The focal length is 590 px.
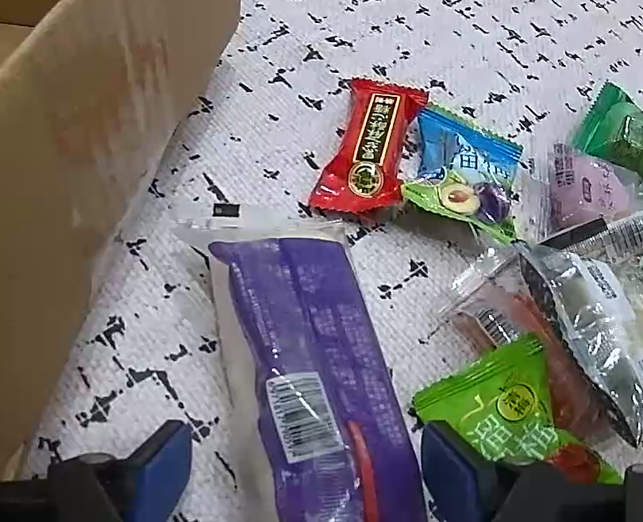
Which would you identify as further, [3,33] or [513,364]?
[3,33]

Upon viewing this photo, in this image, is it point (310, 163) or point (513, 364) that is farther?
point (310, 163)

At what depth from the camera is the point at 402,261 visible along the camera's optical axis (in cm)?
21.1

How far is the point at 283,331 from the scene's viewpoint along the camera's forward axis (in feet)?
0.531

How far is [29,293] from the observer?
0.404ft

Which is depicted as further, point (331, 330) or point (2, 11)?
point (2, 11)

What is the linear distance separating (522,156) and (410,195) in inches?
3.05

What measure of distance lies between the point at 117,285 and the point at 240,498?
80 millimetres

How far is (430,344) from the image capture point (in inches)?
7.65

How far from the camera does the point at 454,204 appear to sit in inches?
8.38

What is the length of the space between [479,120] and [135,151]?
159 mm

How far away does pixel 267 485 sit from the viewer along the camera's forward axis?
0.150m

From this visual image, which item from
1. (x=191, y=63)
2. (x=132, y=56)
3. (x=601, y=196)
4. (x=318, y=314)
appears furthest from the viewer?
(x=601, y=196)

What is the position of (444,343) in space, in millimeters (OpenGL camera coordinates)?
(41, -28, -195)

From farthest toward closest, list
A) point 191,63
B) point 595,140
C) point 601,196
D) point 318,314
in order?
point 595,140 > point 601,196 > point 191,63 > point 318,314

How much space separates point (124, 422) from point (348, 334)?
7.1 cm

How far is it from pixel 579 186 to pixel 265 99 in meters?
0.136

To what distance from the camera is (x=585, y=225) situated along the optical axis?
0.664 ft

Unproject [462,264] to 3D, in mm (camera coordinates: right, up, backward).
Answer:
(52, -1, -215)

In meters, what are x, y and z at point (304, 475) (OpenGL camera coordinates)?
(-0.004, -0.054, -0.142)

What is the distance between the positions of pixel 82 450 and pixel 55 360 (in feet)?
0.102

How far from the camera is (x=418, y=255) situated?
0.702ft

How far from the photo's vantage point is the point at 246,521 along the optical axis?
152 mm
